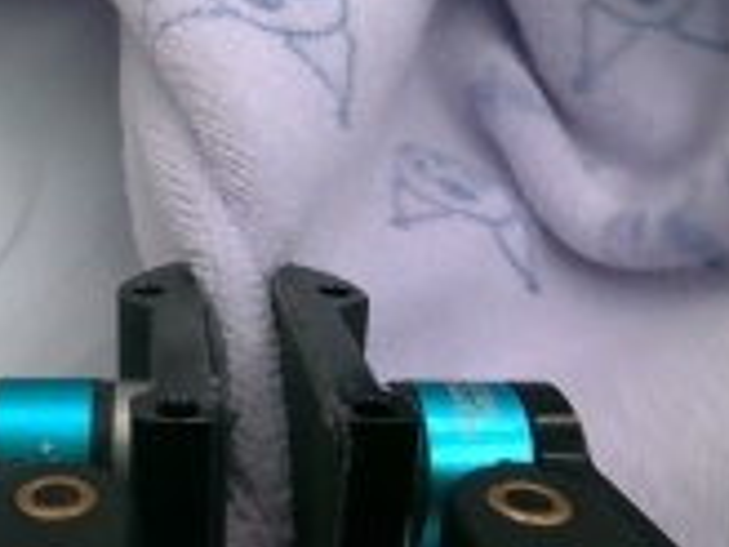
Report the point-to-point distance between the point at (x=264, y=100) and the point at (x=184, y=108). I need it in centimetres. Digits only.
0.9

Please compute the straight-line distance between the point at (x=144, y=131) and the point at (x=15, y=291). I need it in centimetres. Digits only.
3.5

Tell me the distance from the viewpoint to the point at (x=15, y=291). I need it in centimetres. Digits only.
12.9

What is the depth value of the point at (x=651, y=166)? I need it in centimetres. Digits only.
14.5

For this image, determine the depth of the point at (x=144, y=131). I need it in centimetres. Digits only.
11.1

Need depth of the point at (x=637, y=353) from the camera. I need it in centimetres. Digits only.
12.6

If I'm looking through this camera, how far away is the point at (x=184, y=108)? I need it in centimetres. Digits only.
10.8

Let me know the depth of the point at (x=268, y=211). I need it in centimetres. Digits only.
10.3

